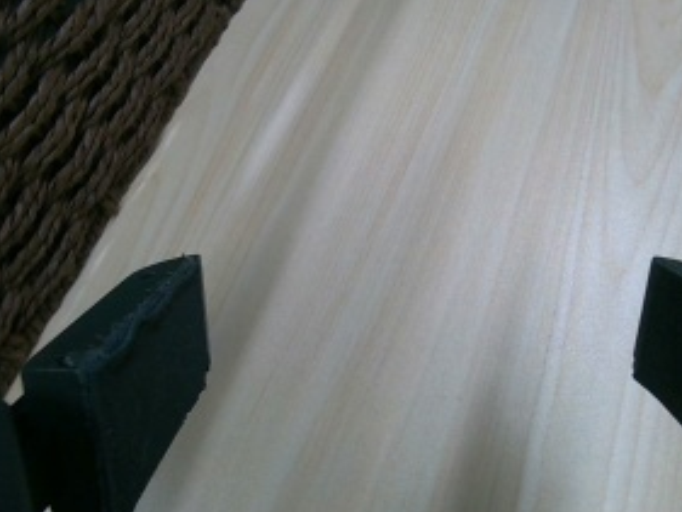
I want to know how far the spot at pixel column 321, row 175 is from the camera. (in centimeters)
19 centimeters
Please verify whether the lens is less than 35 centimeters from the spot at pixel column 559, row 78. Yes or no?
yes
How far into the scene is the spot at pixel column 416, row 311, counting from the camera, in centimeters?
17 centimeters
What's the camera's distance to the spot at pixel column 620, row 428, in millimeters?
148 millimeters
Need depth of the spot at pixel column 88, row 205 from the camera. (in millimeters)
180 millimeters
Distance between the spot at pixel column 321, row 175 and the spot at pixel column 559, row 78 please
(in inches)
4 inches
